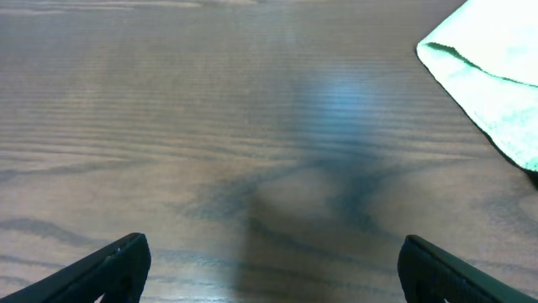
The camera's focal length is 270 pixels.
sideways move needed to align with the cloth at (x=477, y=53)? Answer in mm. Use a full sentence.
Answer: The lateral move that lines the hand up with the cloth at (x=477, y=53) is 179 millimetres right.
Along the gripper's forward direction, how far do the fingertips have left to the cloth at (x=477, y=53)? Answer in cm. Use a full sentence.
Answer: The approach depth from the fingertips to the cloth at (x=477, y=53) is about 17.8 centimetres.
